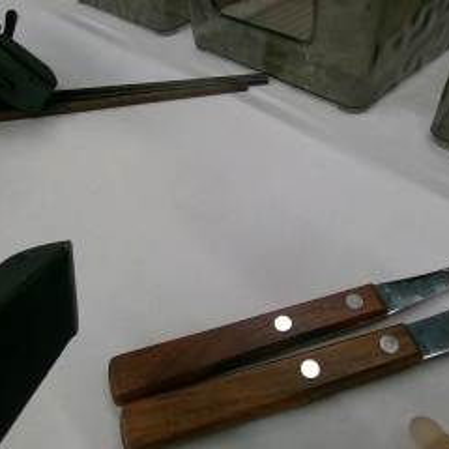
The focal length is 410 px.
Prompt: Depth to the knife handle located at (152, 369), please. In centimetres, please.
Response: 13.1 centimetres

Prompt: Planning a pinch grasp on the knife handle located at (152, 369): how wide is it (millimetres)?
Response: 13 millimetres

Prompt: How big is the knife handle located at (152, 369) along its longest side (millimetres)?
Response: 95 millimetres

